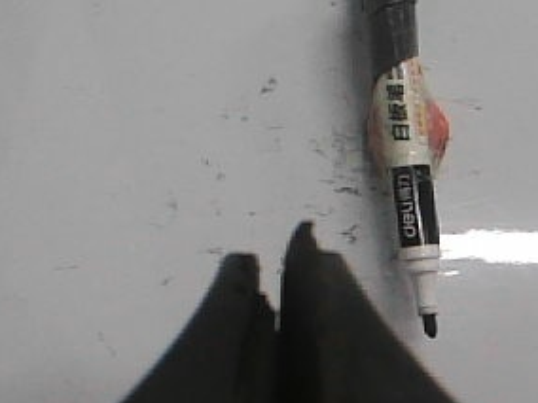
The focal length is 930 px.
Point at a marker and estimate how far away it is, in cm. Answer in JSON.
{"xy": [406, 125], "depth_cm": 32.5}
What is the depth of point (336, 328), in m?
0.10
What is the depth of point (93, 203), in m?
0.35
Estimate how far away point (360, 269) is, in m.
0.34
